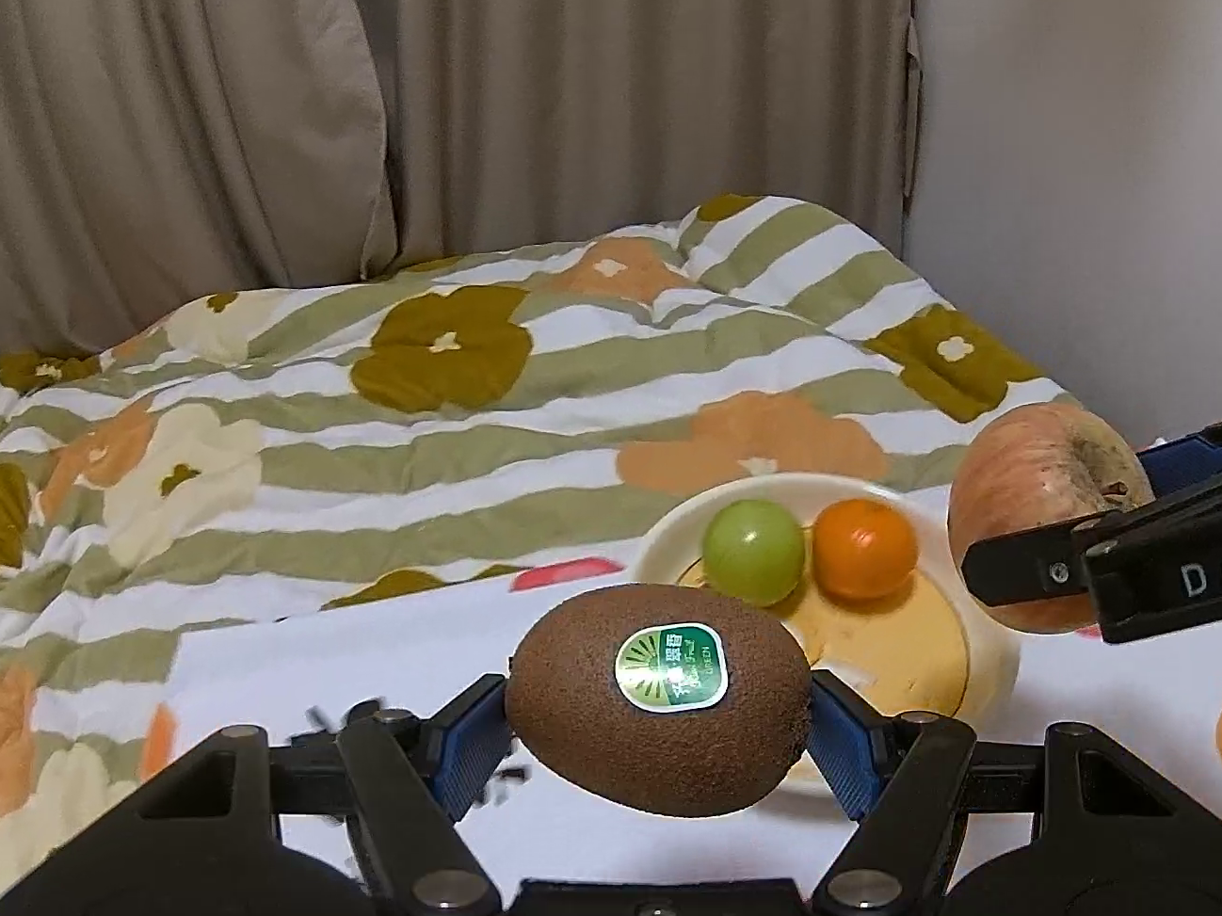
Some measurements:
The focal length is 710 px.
Input: The red apple is the target. Does the green fruit at (753, 542) need to go farther from the camera or closer to it to reach it? Answer with one word. Return JSON.
Output: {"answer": "closer"}
Input: In terms of the image's left and right, which way does the red apple go to reach the kiwi? Return JSON.
Output: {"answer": "left"}
Input: in the picture, is the kiwi down or up relative to the small orange at (863, 538)? Return JSON.
Output: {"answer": "down"}
Input: Moving the green fruit at (753, 542) horizontally to reach the red apple: right or left? Return JSON.
Output: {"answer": "right"}
Input: In the picture, would the kiwi be moved right or left to get to the small orange at (863, 538)? Return JSON.
Output: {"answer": "right"}
Input: Camera-relative depth: does the kiwi move closer or farther to get to the green fruit at (753, 542)? Return JSON.
Output: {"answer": "farther"}
Input: Does the width of the kiwi fall short of 9 cm? Return JSON.
Output: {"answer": true}
